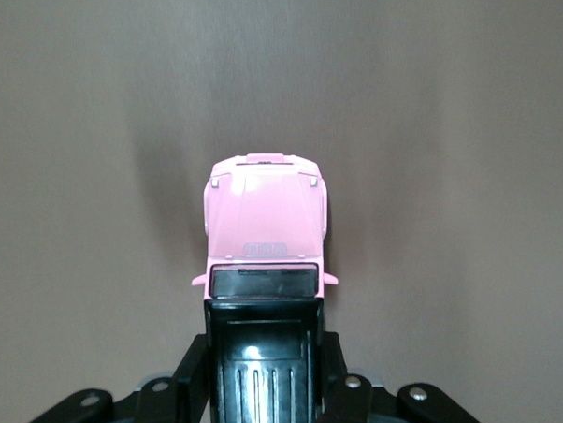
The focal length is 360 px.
Seen from the camera, the pink hood at x=266, y=212 lies at a depth of 13.6 cm.
Seen from the camera, of point x=355, y=396 and point x=364, y=72 the further one is point x=364, y=72.
In the real scene, point x=198, y=122 and the pink hood at x=266, y=212 are separated by 5.9 cm, point to point.
Looking through the camera, point x=342, y=196 is about 16.9 cm away.
The camera's distance to point x=315, y=134 comes out to 16.5 cm.
The 3D distance between point x=292, y=409 and point x=342, y=196 comes to 9.1 cm.
